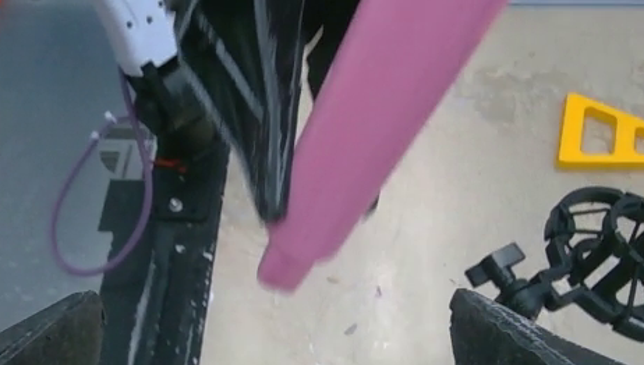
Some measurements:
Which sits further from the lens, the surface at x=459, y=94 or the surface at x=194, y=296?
As for the surface at x=194, y=296 and the surface at x=459, y=94, the farther away is the surface at x=459, y=94.

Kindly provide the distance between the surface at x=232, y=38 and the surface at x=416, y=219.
The segment joining the surface at x=232, y=38 and the surface at x=416, y=219 has a length of 445 mm.

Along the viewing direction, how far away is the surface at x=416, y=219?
The surface at x=416, y=219 has a depth from the camera of 634 mm.

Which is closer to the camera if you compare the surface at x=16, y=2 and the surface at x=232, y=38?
The surface at x=16, y=2 and the surface at x=232, y=38 differ in depth, and the closer of them is the surface at x=232, y=38.

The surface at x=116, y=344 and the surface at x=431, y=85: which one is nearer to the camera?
Weighing the surface at x=116, y=344 against the surface at x=431, y=85 for camera distance, the nearer is the surface at x=431, y=85.

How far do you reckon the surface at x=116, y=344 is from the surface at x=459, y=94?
The segment joining the surface at x=116, y=344 and the surface at x=459, y=94 has a length of 469 mm.

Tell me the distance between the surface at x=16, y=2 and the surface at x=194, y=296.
The distance separating the surface at x=16, y=2 and the surface at x=194, y=296 is roughly 525 mm.

